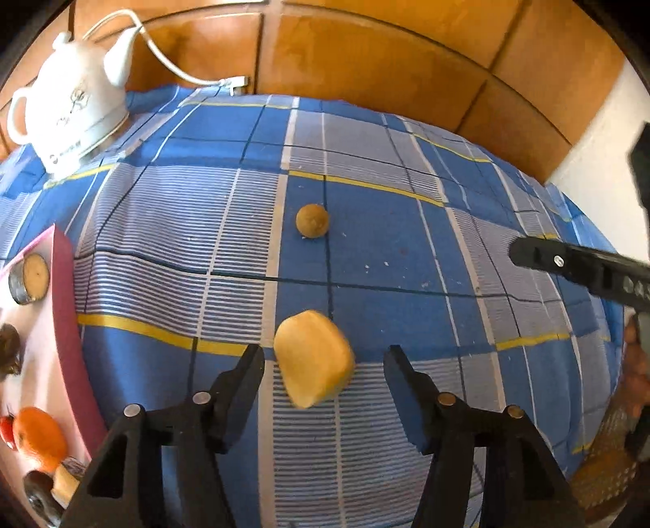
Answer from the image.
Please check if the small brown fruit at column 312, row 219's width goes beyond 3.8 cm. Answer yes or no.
no

